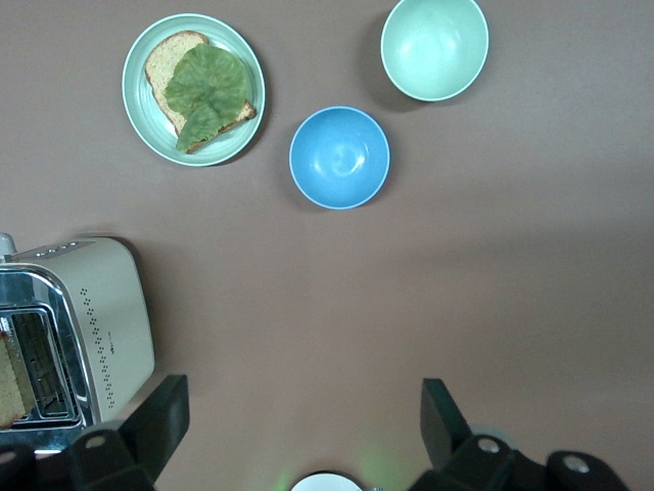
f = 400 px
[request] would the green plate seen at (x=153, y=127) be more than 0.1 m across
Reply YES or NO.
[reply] YES
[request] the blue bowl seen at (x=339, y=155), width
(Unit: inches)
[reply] Just about 5.4 in.
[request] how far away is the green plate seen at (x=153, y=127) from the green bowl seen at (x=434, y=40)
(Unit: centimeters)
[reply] ~41.0 cm
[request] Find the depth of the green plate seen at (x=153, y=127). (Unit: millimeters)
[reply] That's 564 mm.
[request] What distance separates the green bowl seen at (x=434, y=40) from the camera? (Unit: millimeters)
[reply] Maybe 533 mm.
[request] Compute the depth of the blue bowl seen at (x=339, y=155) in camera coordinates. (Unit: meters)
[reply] Somewhere near 0.575 m.
